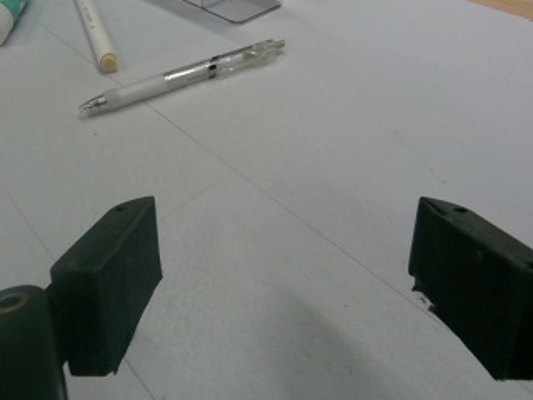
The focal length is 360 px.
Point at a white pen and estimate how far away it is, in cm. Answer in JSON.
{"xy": [257, 54], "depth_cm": 25.3}
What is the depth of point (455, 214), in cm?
8.7
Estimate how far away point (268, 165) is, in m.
0.192
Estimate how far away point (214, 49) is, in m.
0.270
